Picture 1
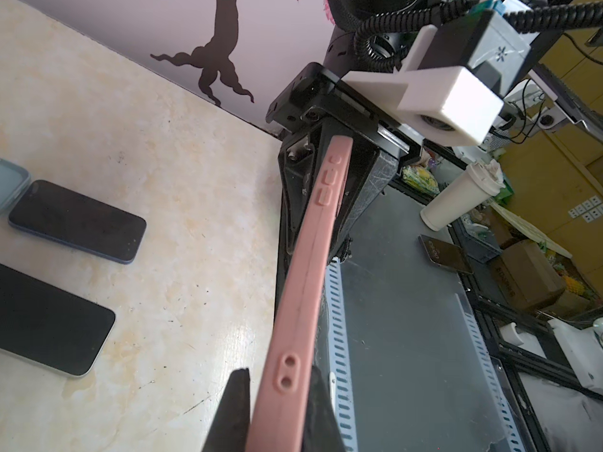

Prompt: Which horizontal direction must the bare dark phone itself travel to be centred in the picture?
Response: right

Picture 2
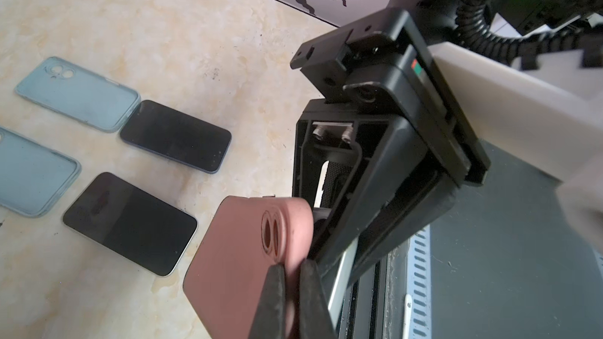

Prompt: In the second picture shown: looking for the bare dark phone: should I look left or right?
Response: left

